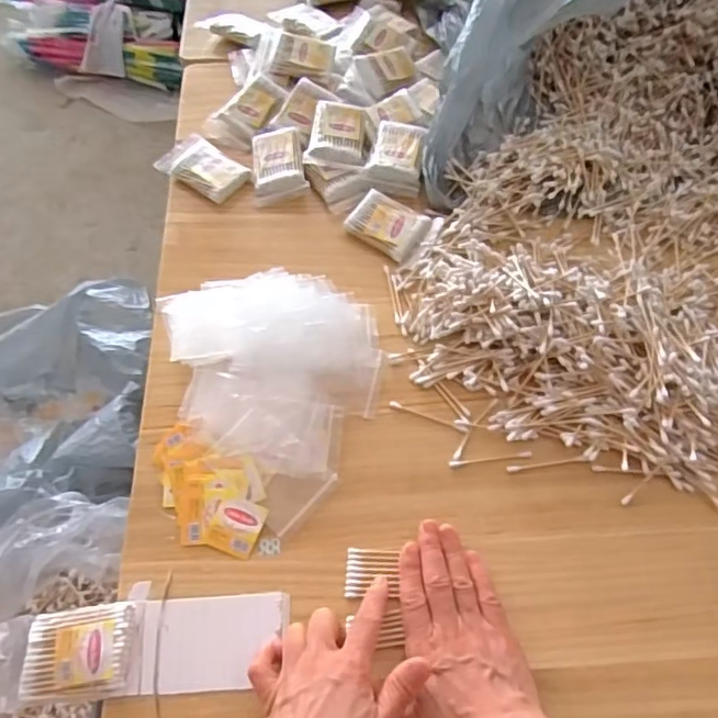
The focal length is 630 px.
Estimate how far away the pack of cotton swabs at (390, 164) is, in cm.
66.5
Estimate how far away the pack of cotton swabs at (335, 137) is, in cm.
66.8
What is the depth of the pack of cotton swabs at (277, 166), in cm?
66.3
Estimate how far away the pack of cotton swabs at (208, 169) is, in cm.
66.9
